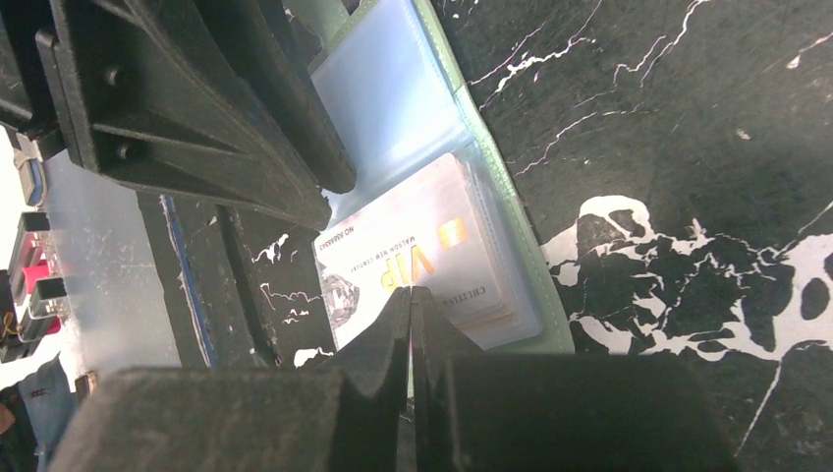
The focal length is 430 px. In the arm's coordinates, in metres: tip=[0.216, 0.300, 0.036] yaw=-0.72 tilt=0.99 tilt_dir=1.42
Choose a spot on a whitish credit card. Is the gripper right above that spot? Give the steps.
Whitish credit card: pixel (409, 241)
Spot straight below the gripper: (452, 283)
Gap right in the image: about -0.010 m
Gap up in the image: about 0.018 m
Image right, in the arm's axes = (cos(yaw), sin(yaw)) = (cos(-0.72), sin(-0.72)) = (0.752, -0.659)
Image up, in the arm's axes = (-sin(yaw), cos(yaw)) = (0.659, 0.752)
Move = gap right * image right + gap up * image up = -0.010 * (0.752, -0.659) + 0.018 * (0.659, 0.752) = (0.004, 0.020) m
Target = tip + move = (0.216, 0.300) + (0.004, 0.020) = (0.220, 0.320) m
Distance to move = sqrt(0.004^2 + 0.020^2) = 0.02040 m
Lined up (within 0.02 m)? 0.02040 >= 0.02, so no
